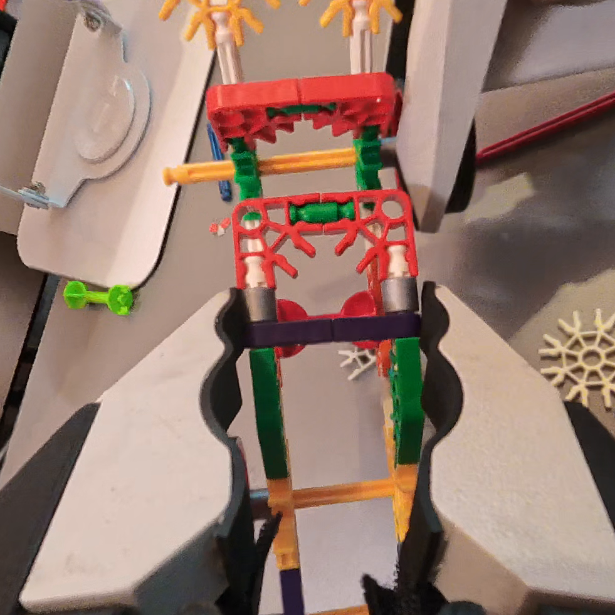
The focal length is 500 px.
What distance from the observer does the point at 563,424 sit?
8.3cm

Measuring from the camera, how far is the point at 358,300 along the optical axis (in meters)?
0.144

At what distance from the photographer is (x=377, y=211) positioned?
12.9 centimetres

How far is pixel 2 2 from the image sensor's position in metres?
2.776

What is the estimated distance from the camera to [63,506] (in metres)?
0.073

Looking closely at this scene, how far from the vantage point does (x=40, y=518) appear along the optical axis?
71 millimetres

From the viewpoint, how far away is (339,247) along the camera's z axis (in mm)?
134

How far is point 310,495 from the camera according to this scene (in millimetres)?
145

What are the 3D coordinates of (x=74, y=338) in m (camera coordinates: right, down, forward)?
(-0.163, 0.024, 0.366)

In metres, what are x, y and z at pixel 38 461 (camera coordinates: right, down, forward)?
(-0.042, 0.025, 0.080)

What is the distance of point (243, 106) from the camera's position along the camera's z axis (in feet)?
0.398
